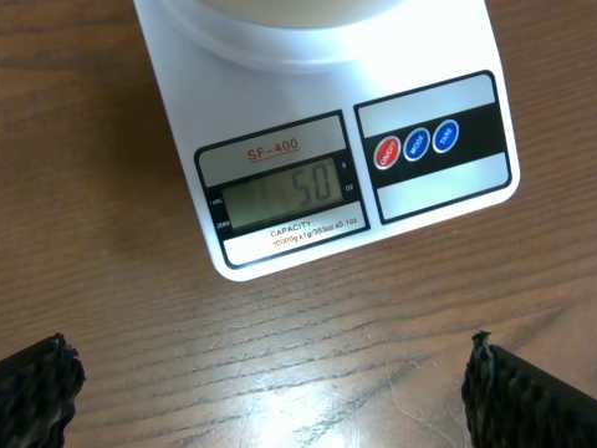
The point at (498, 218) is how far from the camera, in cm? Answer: about 21.1 centimetres
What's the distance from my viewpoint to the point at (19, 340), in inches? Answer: about 7.0 inches
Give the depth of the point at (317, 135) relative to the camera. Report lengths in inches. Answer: about 7.0 inches
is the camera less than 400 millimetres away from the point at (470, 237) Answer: yes
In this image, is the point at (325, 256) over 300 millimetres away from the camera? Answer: no
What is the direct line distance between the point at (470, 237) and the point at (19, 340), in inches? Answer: about 8.8 inches
